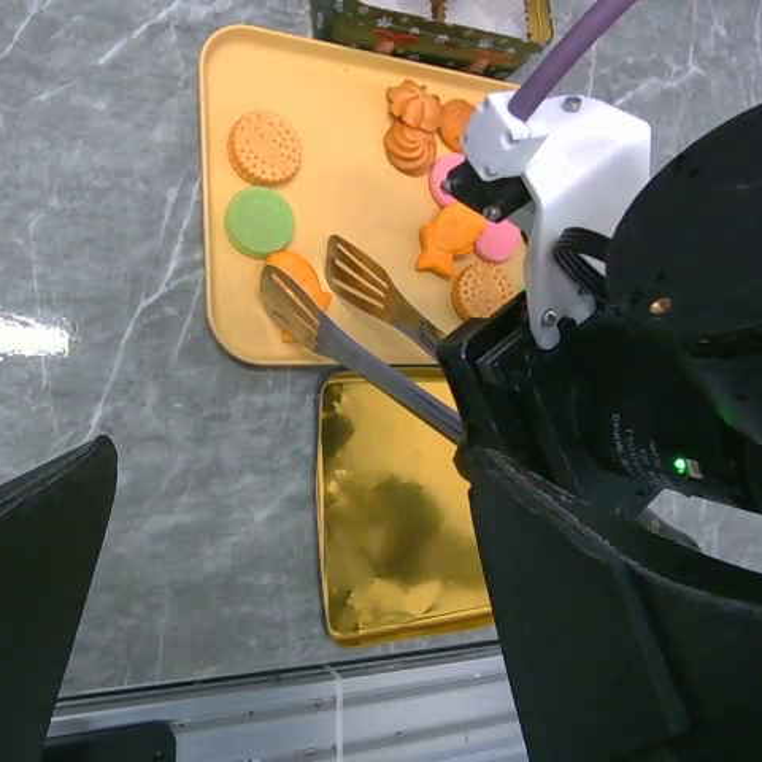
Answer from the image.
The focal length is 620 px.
### If crop_x is updated from the orange fish's center x to the tan disc at x=267, y=146's center x, does the crop move toward the left or right?
left

### To approach the orange fish from the side away from the green disc at x=257, y=221, do I come in from the right or left, in the camera view?
right

### To move the green disc at x=257, y=221 farther from the middle of the picture, which way would it have to go, right or left?
left

